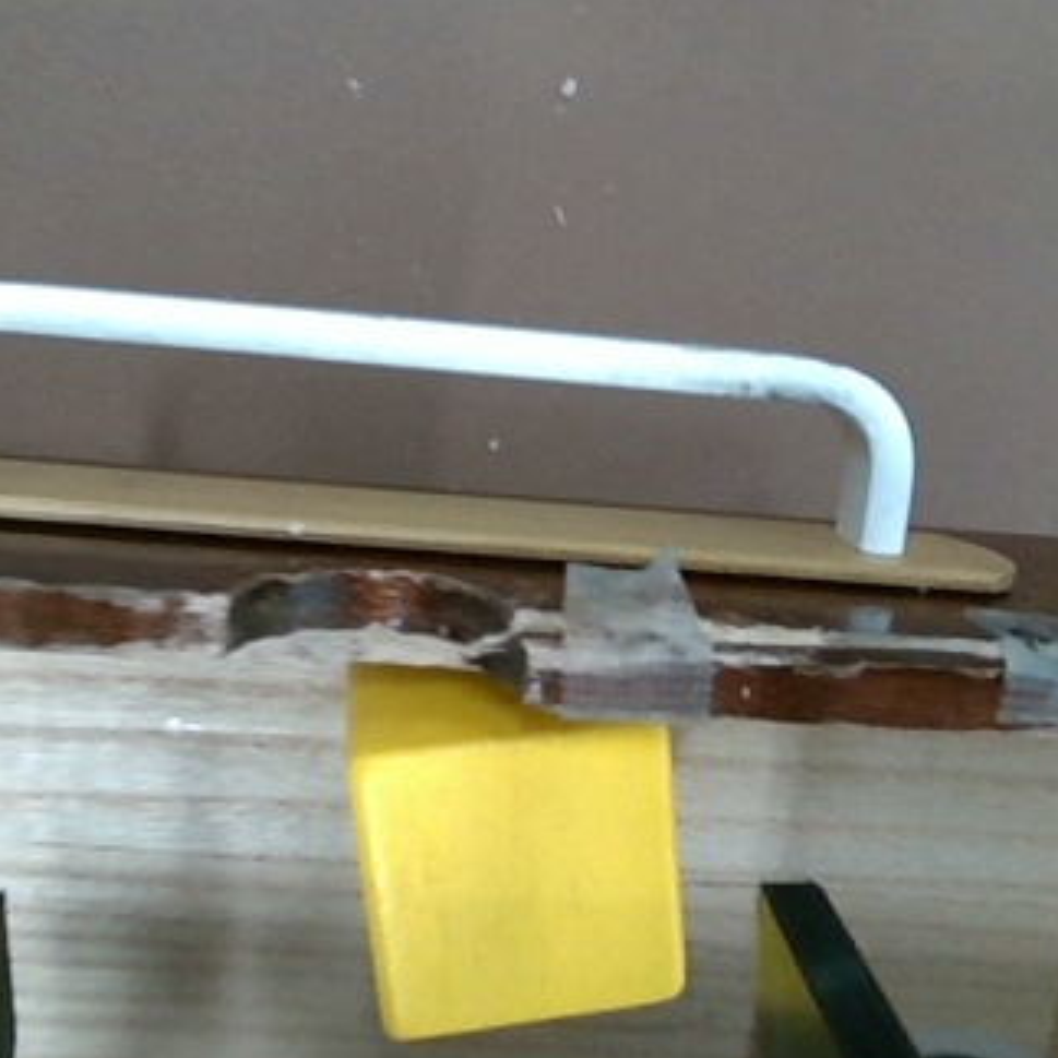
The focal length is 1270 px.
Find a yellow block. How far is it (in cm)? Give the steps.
Pixel: (515, 827)
Endpoints: (361, 854), (671, 831)
Span in pixels = sqrt((671 - 361)^2 + (854 - 831)^2) = 311 px
Actual span ≈ 4.7 cm
Depth = focal length * actual span / span in pixels = 1270 * 4.7 / 311 = 19.2 cm
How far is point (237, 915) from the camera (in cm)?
24.3
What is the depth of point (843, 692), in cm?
17.1
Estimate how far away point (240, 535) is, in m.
0.19
